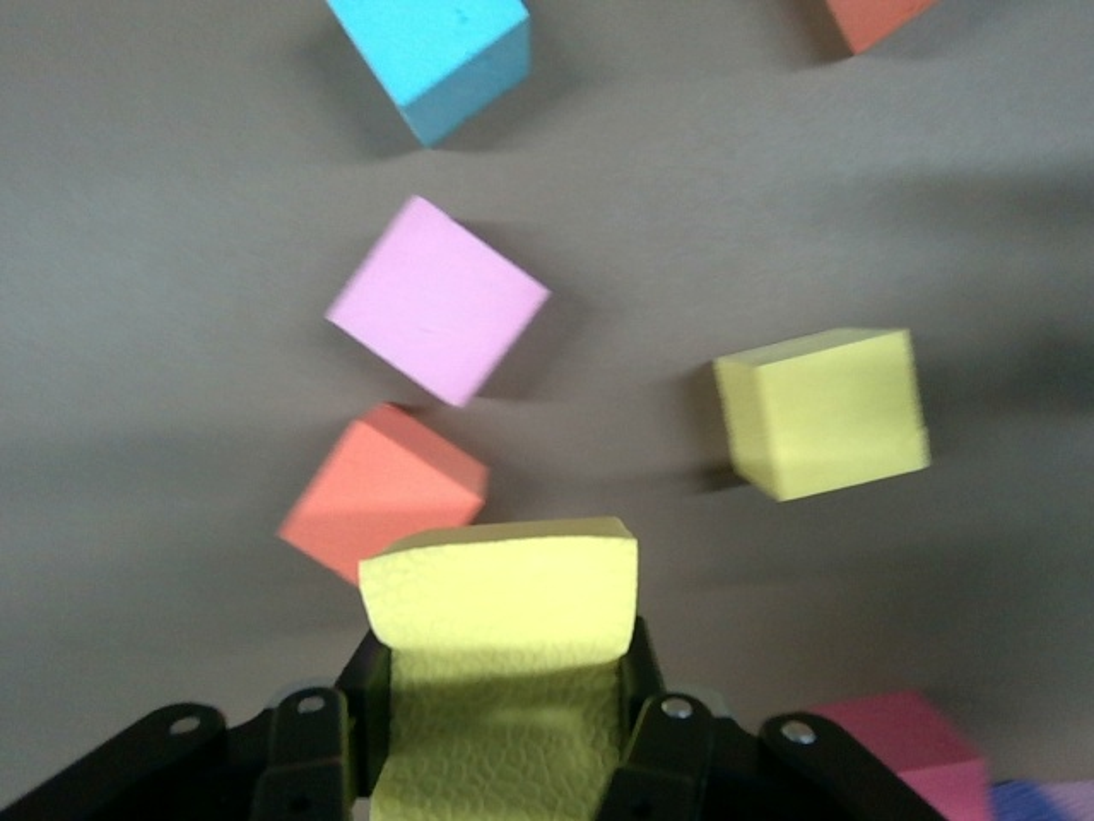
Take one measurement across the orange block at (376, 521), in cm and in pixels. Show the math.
Physical size ≈ 7.6 cm
Edges: (341, 575), (435, 434)
Size in pixels = √((435 - 341)² + (575 - 434)²) = 169 px
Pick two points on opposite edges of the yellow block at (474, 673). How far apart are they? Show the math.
Physical size ≈ 4.7 cm
Edges: (392, 678), (615, 667)
Size in pixels = √((615 - 392)² + (678 - 667)²) = 223 px
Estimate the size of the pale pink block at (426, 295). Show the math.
Physical size ≈ 6.5 cm
Edges: (370, 254), (505, 353)
Size in pixels = √((505 - 370)² + (353 - 254)²) = 167 px
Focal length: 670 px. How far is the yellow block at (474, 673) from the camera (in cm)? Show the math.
Distance from the camera = focal length × physical size / size in pixels = 670 × 4.7 / 223 = 14.1 cm
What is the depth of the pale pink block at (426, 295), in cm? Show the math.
Distance from the camera = focal length × physical size / size in pixels = 670 × 6.5 / 167 = 26.1 cm
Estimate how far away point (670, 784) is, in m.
0.089
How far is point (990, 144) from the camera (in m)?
0.318
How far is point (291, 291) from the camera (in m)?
0.315
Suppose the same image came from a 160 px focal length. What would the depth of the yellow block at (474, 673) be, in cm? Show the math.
Distance from the camera = focal length × physical size / size in pixels = 160 × 4.7 / 223 = 3.4 cm
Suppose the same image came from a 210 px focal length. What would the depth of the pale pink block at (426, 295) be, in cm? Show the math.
Distance from the camera = focal length × physical size / size in pixels = 210 × 6.5 / 167 = 8.2 cm
